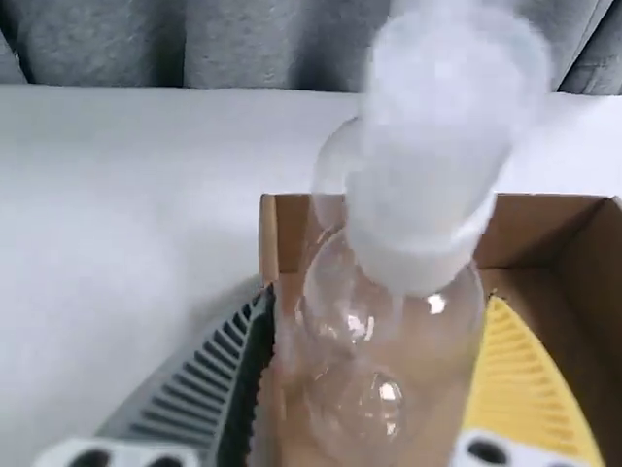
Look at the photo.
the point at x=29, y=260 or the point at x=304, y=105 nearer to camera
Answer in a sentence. Between the point at x=29, y=260 and the point at x=304, y=105, the lens is nearest to the point at x=29, y=260.
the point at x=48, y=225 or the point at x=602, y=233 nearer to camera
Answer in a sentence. Between the point at x=48, y=225 and the point at x=602, y=233, the lens is nearest to the point at x=602, y=233.
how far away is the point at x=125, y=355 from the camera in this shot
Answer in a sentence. The point at x=125, y=355 appears at a camera distance of 8.0 inches.
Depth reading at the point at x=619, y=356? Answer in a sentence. The estimated depth of the point at x=619, y=356 from the camera is 8.2 inches.
